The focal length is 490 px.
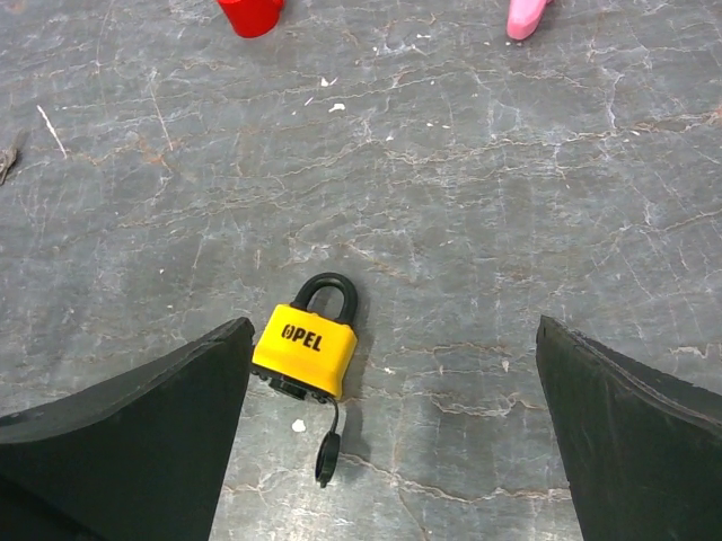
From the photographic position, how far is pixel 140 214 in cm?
33.6

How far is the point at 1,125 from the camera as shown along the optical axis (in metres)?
0.407

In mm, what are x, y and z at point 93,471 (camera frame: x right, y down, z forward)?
(-40, 30, 76)

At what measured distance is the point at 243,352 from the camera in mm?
143

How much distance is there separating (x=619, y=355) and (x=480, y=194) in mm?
181

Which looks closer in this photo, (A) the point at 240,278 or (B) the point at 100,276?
(A) the point at 240,278

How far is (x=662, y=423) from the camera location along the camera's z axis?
75 millimetres

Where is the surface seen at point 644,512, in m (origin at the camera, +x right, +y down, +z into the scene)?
(0.050, 0.042, 0.081)

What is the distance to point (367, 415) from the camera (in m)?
0.248

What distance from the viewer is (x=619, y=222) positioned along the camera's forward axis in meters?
0.248

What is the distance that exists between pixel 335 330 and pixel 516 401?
0.095 m

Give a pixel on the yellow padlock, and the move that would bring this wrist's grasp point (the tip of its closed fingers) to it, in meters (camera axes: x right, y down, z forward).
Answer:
(306, 353), offset (-0.036, 0.023, 0.091)

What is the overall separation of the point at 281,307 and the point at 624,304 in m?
0.174

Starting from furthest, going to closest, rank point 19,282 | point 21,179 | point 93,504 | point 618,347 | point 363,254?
point 21,179 > point 19,282 > point 363,254 > point 618,347 > point 93,504

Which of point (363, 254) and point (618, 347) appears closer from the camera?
point (618, 347)

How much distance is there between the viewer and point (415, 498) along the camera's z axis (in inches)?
8.98

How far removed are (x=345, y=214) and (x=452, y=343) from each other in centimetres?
10.1

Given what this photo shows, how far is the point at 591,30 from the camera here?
0.296 metres
